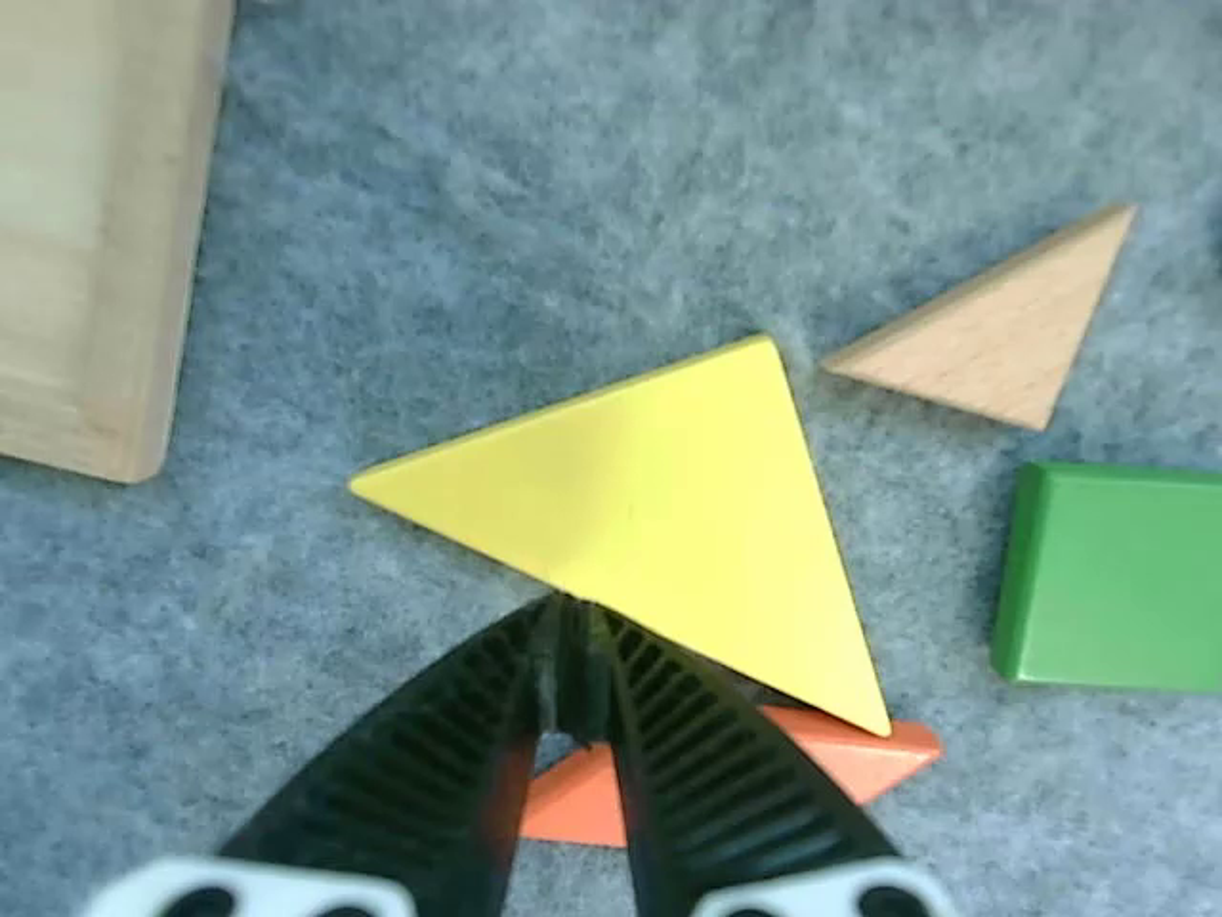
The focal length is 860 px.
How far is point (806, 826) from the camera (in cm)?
8.2
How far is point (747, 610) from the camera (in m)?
0.135
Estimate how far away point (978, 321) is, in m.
0.124
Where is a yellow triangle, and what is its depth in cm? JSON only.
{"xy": [661, 509], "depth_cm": 13.2}
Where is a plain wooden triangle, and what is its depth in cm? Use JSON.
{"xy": [995, 335], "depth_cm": 12.5}
